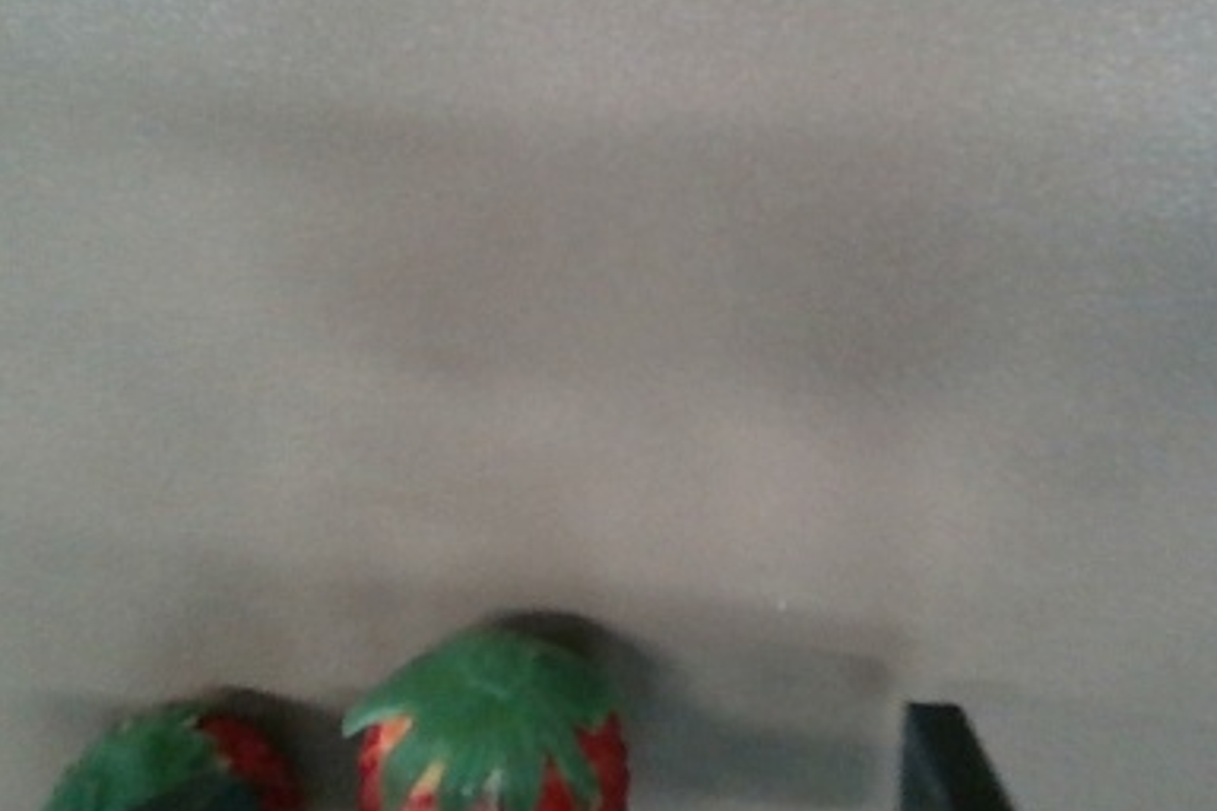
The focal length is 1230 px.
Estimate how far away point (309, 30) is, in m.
0.13
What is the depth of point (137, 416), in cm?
14.5
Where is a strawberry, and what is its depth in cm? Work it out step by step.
Pixel: (492, 777)
Opposite edges: (359, 799), (626, 764)
Apparent size = sqrt((626 - 359)^2 + (799 - 764)^2) = 269 px
True size ≈ 3.0 cm
Depth = focal length * true size / apparent size = 1230 * 3.0 / 269 = 13.7 cm
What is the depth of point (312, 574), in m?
0.15
